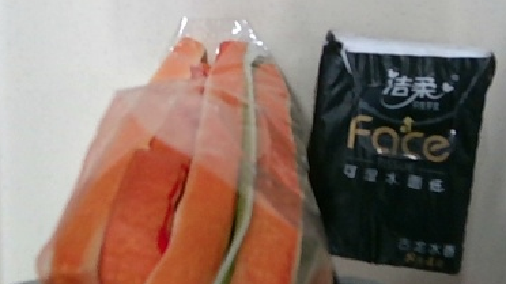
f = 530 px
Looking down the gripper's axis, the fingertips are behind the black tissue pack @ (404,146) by 1 cm.
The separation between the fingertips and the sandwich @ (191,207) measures 6 cm.
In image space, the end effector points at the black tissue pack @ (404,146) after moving up.
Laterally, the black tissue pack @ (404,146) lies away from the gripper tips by 6 cm to the right.
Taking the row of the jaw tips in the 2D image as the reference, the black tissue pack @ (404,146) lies above it.
